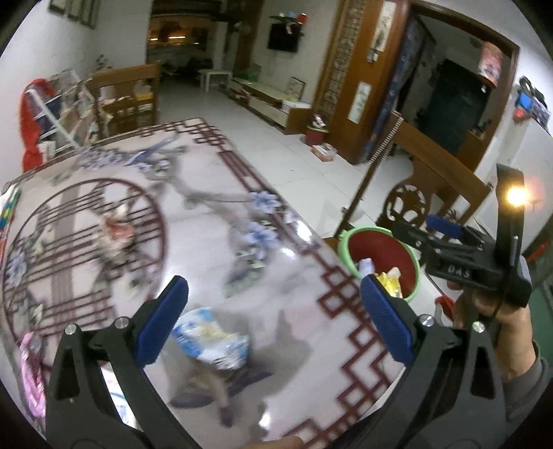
distance from camera to pixel 259,50?
A. 60.0 centimetres B. 130.8 centimetres C. 285.0 centimetres
Answer: C. 285.0 centimetres
I'm wondering how far pixel 259,50 is from pixel 260,97.
A. 25.5 centimetres B. 116.6 centimetres C. 54.5 centimetres
Answer: B. 116.6 centimetres
Let me know the depth of pixel 419,208.
A. 39.8 centimetres B. 27.3 centimetres C. 18.8 centimetres D. 58.0 centimetres
Answer: D. 58.0 centimetres
What's the depth of pixel 120,193 in this frame?
A. 70.2 centimetres B. 17.8 centimetres C. 35.4 centimetres
Answer: C. 35.4 centimetres
